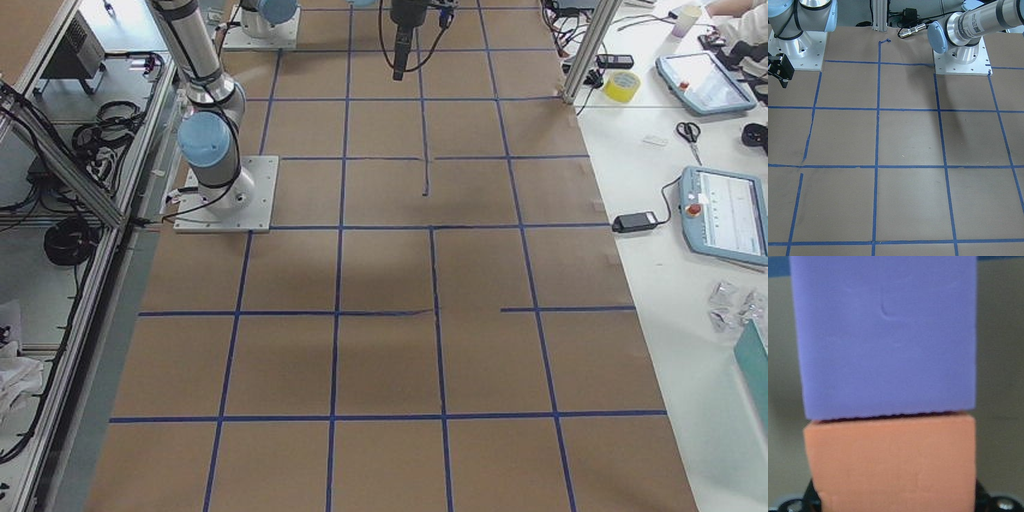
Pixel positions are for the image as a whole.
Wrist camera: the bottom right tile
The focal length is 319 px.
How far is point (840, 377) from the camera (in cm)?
10.5
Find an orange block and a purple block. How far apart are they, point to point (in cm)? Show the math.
Orange block: pixel (892, 487), depth ≈ 11.3 cm
Purple block: pixel (887, 321), depth ≈ 10.1 cm
Difference across the image ≈ 5.6 cm
Depth difference = 11.3 - 10.1 = 1.2 cm
Distance = √(difference across the image² + depth difference²) = √(5.6² + 1.2²) = 5.7 cm
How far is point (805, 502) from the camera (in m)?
0.111
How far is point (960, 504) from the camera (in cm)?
11.2
